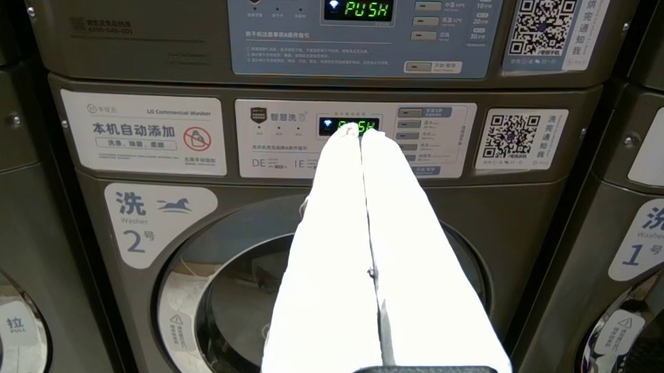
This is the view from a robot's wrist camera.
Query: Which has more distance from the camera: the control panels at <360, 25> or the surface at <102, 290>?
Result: the surface at <102, 290>
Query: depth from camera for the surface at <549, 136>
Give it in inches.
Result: 21.9 inches
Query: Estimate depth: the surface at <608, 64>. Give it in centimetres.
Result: 51.9 centimetres
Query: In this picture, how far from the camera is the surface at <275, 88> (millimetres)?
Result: 490 millimetres
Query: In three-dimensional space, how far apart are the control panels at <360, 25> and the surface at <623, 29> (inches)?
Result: 12.0 inches
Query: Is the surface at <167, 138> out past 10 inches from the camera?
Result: yes
